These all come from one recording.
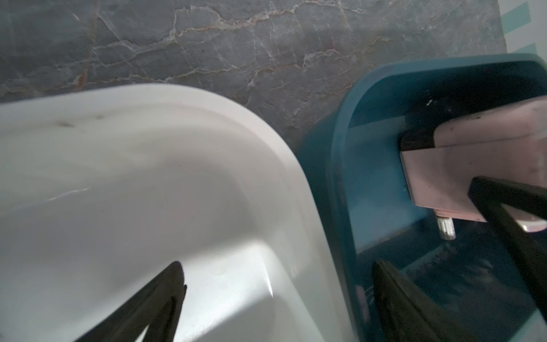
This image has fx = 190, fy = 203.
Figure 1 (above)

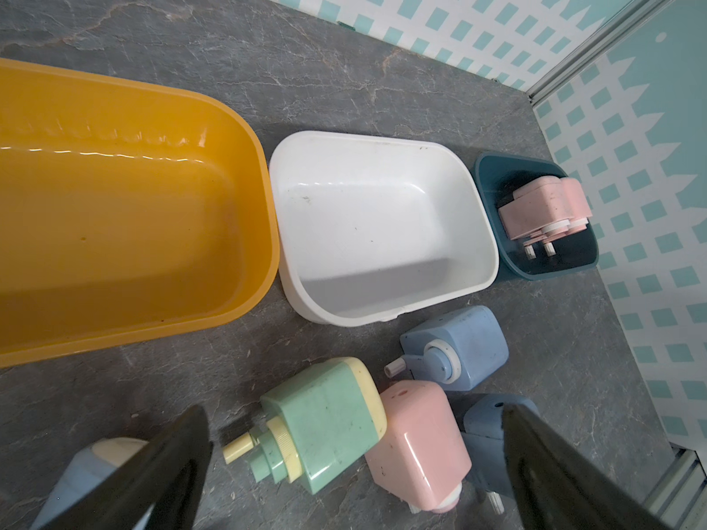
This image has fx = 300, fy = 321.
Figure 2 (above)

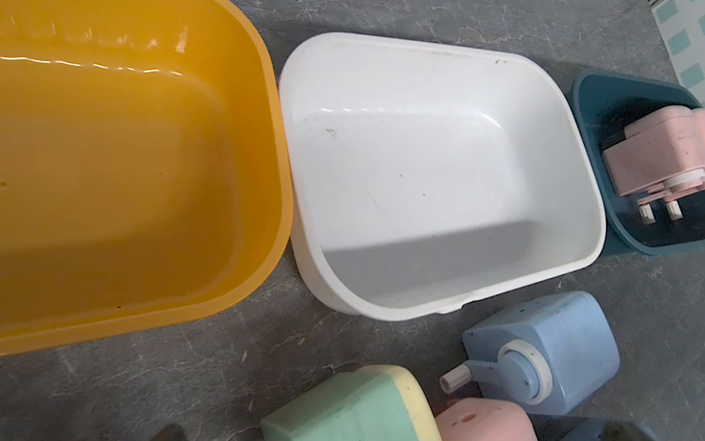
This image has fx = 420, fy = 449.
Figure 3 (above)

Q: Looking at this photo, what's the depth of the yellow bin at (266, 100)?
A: about 8.6 inches
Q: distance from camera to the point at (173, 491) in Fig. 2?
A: about 3.3 inches
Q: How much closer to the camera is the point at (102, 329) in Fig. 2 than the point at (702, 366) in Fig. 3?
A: 8.0 inches
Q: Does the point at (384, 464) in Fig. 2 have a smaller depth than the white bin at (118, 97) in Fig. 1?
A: no
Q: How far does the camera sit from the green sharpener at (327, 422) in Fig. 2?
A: about 7.2 inches
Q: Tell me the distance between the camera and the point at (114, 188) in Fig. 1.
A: about 4.1 inches
